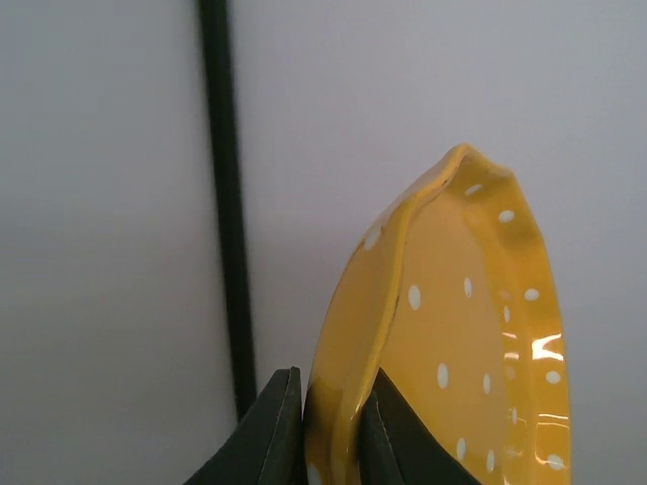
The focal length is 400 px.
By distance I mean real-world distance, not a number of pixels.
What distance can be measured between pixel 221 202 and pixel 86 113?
20.0 centimetres

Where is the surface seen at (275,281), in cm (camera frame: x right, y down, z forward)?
(-7.6, 5.2, 58.0)

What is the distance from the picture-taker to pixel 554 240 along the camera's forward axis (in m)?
0.474

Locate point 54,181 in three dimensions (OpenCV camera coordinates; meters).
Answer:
(-0.231, -0.055, 0.331)

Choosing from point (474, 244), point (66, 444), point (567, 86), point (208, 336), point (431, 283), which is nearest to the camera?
point (431, 283)

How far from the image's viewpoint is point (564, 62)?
38.9cm

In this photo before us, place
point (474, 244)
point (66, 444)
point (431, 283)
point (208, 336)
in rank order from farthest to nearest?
point (208, 336), point (66, 444), point (474, 244), point (431, 283)

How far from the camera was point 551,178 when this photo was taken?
44.3cm

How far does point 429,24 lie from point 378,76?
70mm

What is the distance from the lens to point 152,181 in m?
0.425

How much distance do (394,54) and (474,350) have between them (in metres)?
0.352

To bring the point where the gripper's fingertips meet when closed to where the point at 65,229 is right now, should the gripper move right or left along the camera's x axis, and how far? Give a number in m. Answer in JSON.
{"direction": "left", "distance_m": 0.225}

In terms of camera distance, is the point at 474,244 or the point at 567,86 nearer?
the point at 474,244

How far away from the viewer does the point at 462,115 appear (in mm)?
431

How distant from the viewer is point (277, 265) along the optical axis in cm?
57.0

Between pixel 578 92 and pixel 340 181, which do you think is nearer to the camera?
pixel 578 92

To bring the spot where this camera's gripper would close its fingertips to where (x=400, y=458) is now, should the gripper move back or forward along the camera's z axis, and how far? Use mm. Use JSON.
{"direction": "back", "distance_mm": 39}

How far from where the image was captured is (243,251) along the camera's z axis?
0.566m

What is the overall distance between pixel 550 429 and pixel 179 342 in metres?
0.409

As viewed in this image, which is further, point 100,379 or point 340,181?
point 340,181

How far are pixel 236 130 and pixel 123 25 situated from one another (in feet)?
0.530

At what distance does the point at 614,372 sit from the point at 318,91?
0.527 m

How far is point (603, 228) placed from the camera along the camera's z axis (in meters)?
0.457

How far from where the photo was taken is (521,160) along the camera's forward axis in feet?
1.442

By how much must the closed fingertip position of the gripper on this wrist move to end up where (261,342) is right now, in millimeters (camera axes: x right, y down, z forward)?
(-106, 117, 532)

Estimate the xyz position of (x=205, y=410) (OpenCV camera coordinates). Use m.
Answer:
(-0.172, 0.232, 0.555)

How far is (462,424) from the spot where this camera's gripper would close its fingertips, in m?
0.094
